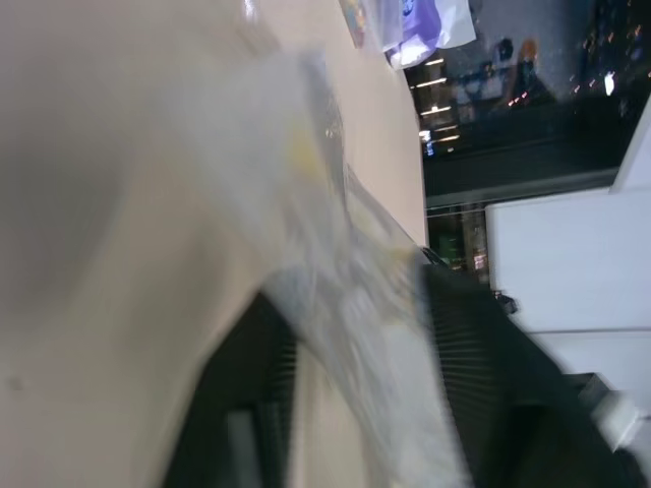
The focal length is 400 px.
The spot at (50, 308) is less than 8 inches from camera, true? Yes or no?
Yes.
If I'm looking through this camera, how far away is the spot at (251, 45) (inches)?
7.9 inches.
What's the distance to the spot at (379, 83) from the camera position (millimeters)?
515 millimeters.
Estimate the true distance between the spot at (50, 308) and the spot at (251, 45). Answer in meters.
0.159 meters.
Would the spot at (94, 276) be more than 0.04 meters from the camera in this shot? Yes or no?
Yes.
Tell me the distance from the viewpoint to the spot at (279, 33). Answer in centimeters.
22.9 centimeters.
